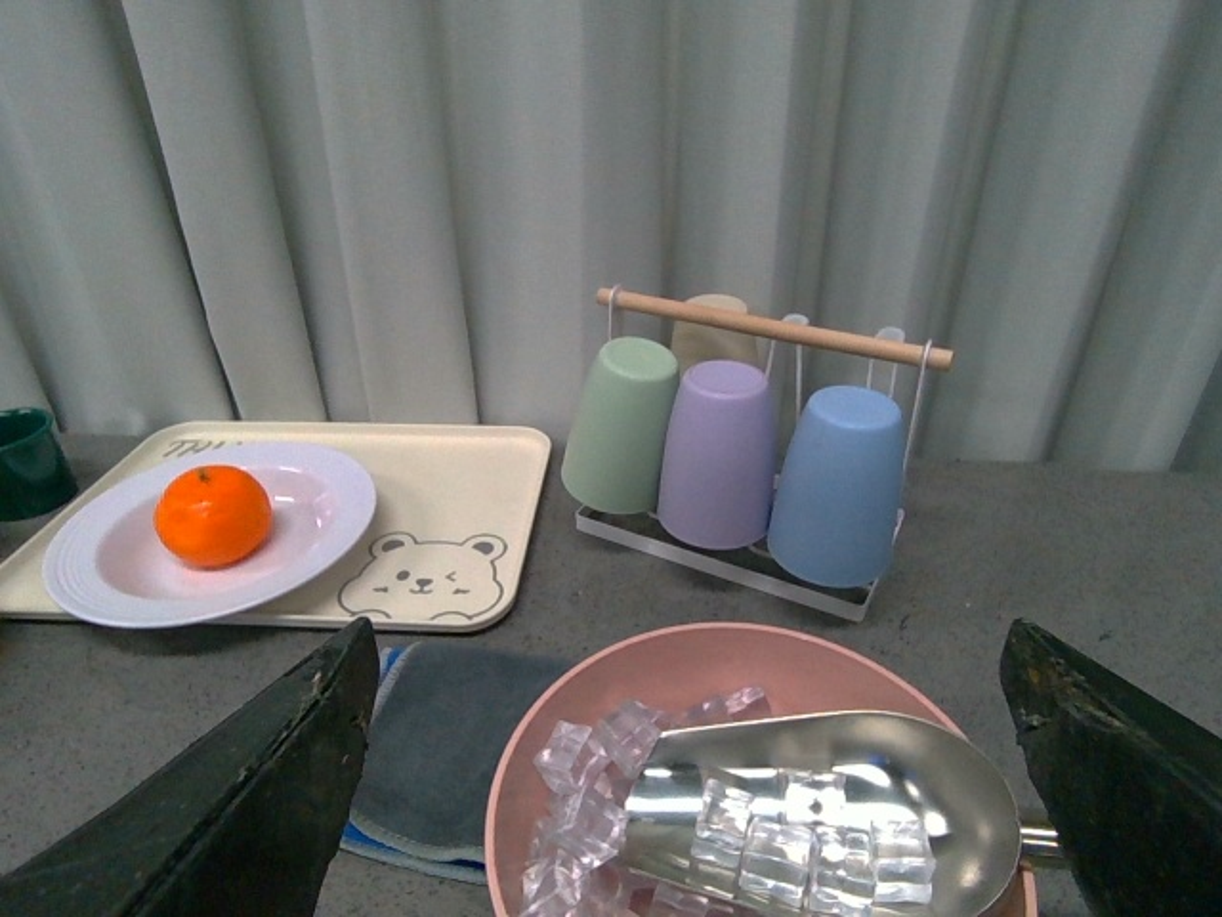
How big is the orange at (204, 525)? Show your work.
Real size ≈ 7.4 cm
Edge pixels: (176, 554), (253, 477)
Apparent size = sqrt((253 - 176)^2 + (554 - 477)^2) = 109 px
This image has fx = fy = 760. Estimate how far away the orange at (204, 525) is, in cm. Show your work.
Depth = focal length * real size / apparent size = 760 * 7.4 / 109 = 51.6 cm
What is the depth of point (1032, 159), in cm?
60.0
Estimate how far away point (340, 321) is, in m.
0.689
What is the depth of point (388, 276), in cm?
63.3
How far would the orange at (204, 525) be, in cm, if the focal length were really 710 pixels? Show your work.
Depth = focal length * real size / apparent size = 710 * 7.4 / 109 = 48.2 cm
